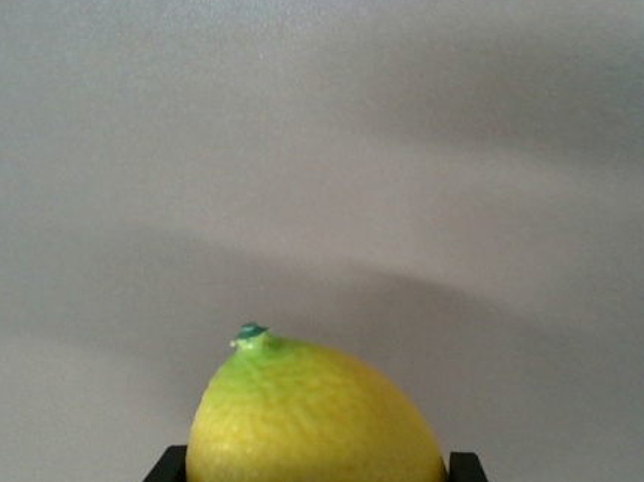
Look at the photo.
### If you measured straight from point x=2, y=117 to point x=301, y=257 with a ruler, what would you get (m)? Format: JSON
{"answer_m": 0.113}

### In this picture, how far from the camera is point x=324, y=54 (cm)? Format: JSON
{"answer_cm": 18.2}

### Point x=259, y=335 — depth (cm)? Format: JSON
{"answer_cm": 14.2}

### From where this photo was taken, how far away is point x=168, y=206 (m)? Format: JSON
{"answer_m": 0.208}

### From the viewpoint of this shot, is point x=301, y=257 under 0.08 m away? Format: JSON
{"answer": false}

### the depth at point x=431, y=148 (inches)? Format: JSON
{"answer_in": 7.3}

